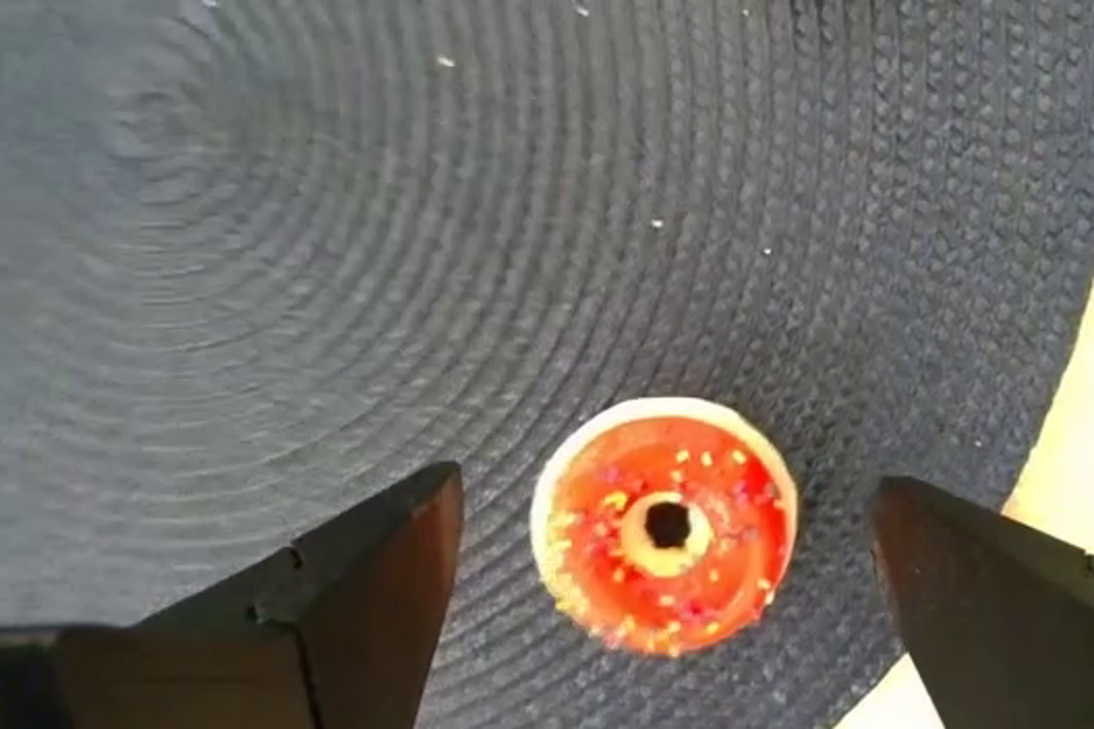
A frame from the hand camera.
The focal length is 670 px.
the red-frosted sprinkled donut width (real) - 49 millimetres.
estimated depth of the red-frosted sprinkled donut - 126 millimetres.
